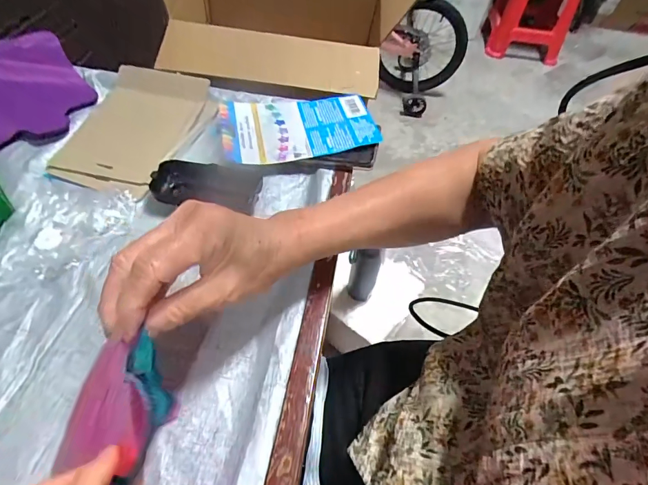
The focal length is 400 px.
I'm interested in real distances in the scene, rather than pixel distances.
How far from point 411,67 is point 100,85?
1686 millimetres

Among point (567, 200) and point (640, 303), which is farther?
point (567, 200)

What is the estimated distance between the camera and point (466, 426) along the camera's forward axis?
1.117 ft

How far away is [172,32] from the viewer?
3.281ft

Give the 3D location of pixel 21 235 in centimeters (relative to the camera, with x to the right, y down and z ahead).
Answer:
(-28.7, -0.6, 37.7)

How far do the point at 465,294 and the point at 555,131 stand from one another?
1.032 meters

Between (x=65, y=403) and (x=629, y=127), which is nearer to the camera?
(x=629, y=127)

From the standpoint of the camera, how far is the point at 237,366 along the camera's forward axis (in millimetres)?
322

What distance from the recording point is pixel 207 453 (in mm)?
284

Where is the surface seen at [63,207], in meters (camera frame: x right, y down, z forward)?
(-0.264, -0.035, 0.402)

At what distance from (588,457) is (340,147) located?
35.9 cm

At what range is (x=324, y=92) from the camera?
95.5 cm

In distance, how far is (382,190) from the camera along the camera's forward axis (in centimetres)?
34.4

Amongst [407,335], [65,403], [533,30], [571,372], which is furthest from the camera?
[533,30]

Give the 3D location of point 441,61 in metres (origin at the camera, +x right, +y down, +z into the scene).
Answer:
(0.575, -0.885, 1.941)

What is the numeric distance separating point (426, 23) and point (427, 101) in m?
0.337

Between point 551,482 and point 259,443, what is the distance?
0.179 metres

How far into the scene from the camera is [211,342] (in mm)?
333

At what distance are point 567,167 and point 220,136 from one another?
352 mm

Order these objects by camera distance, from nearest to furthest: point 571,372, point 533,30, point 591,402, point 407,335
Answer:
point 591,402 < point 571,372 < point 407,335 < point 533,30

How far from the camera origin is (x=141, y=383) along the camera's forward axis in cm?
20.8

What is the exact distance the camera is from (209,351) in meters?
0.329

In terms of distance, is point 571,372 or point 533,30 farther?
point 533,30
